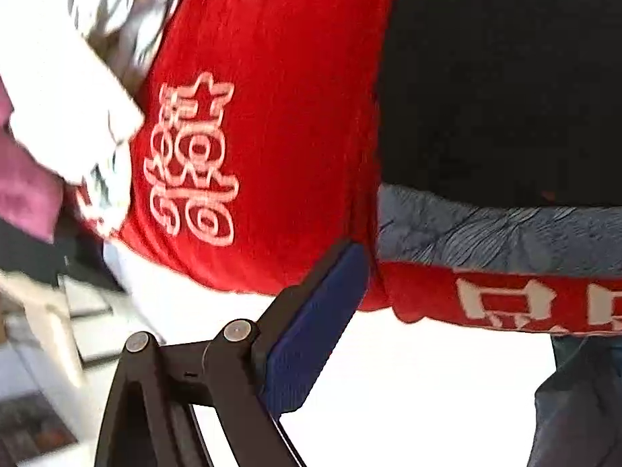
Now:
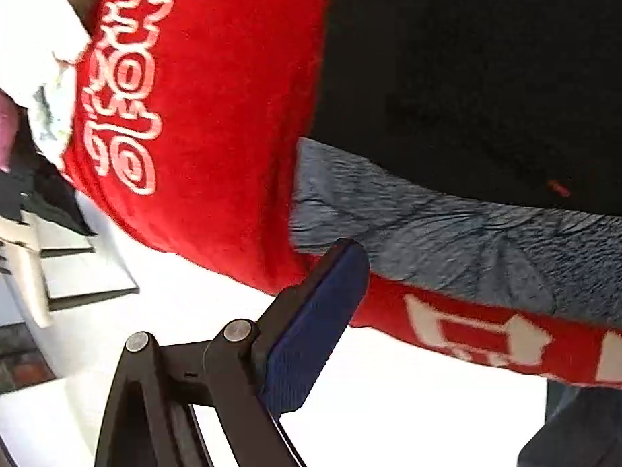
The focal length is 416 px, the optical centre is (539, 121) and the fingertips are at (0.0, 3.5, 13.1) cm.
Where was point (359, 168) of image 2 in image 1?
[424, 196]
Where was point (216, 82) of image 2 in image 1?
[287, 148]
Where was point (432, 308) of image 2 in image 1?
[475, 286]
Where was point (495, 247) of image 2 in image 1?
[516, 234]
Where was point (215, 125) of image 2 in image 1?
[292, 181]
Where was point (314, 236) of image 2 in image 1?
[394, 250]
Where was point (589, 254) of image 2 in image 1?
[569, 230]
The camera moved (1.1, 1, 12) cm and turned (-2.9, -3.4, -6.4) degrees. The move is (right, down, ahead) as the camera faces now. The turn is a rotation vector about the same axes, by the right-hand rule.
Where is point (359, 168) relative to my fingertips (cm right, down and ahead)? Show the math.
In image 1: (424, 196)
Lens distortion: large, but it mostly cancels out here
Corrected for the turn = (424, 196) rotated by (2.9, 3.4, 6.4) degrees = (445, 162)
Shift in x = 445 − 359 = 86 px
Pixels from centre = 445 − 539 = -94 px
Depth = (focal length × move right − pixels from centre × move ahead) ÷ shift = (416 × 1.1 − (-94) × 12) ÷ 86 = (457.6 − (-1128)) ÷ 86 = 1585.6 ÷ 86 = 18.4 cm
Right of the camera ≈ -8.6 cm
Down from the camera ≈ 2.2 cm
From the fingertips = (right, down, depth) − fingertips = (-8.6, 2.2, 18.4) − (0.0, 3.5, 13.1) = (-8.6, -1.3, 5.3) cm
Between the fingers? no
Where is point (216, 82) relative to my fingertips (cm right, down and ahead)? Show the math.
In image 1: (287, 148)
Lens distortion: too large to triangulate
Depth ≈ 20.9 cm
Right of the camera ≈ -20.9 cm
Down from the camera ≈ -2.5 cm
From the fingertips = (right, down, depth) − fingertips = (-20.9, -2.5, 20.9) − (0.0, 3.5, 13.1) = (-20.9, -6.0, 7.8) cm
Between the fingers? no
